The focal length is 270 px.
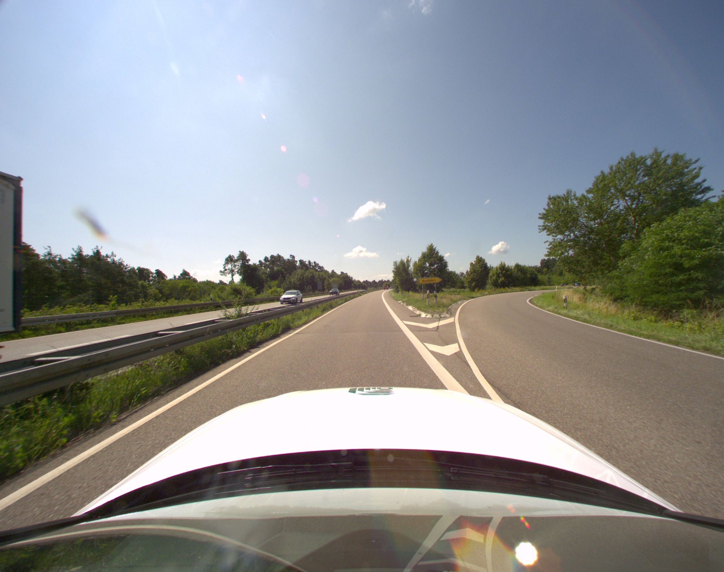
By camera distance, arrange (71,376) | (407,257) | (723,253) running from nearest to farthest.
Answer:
(71,376) → (723,253) → (407,257)

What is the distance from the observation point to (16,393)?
2766 mm

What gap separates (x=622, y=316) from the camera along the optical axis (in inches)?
491

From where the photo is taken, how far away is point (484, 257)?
66.7 meters

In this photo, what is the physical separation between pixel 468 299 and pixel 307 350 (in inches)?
954

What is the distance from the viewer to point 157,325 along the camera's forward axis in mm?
13793

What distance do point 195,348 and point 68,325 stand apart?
3.48m

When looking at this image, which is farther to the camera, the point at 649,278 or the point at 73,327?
the point at 649,278

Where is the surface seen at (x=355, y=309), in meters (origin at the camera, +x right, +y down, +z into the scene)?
(-0.80, 1.79, 19.47)

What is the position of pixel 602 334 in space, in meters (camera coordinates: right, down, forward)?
(7.30, 1.53, 8.42)

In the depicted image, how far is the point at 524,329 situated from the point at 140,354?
1042 cm

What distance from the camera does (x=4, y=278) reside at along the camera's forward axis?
17.2 ft

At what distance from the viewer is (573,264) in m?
36.9

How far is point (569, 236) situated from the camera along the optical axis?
32.4 metres

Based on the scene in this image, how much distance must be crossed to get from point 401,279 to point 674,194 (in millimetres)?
31415

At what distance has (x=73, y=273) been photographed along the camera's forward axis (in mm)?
6469

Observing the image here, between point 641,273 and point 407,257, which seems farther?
point 407,257

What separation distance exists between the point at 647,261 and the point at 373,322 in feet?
64.4

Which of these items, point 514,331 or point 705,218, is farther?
point 705,218

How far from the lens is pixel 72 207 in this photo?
21.1ft

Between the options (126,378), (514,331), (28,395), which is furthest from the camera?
(514,331)

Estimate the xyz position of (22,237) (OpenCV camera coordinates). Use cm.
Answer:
(-703, -93, 552)

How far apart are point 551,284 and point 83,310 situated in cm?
7924
